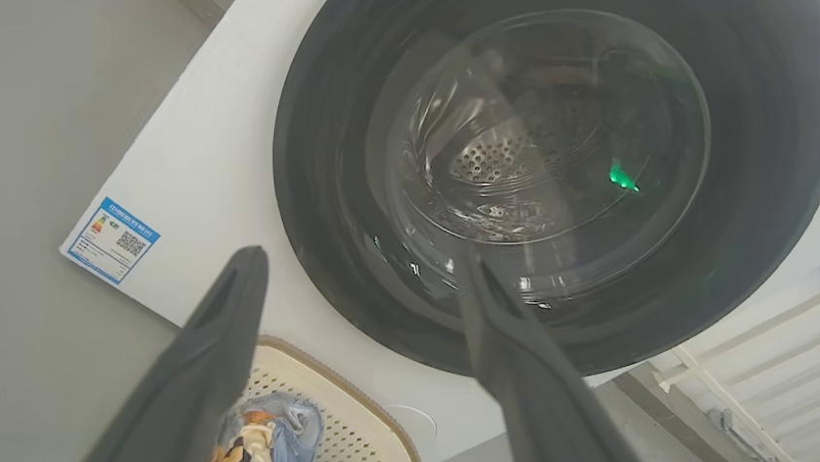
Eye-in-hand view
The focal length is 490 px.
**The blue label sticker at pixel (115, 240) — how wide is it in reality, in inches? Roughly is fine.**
3 in

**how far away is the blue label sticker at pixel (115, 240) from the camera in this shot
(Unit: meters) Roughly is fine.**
0.53 m

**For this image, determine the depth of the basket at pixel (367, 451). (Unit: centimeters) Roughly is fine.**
60 cm

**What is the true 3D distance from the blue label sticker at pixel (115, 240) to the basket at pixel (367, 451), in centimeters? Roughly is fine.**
39 cm

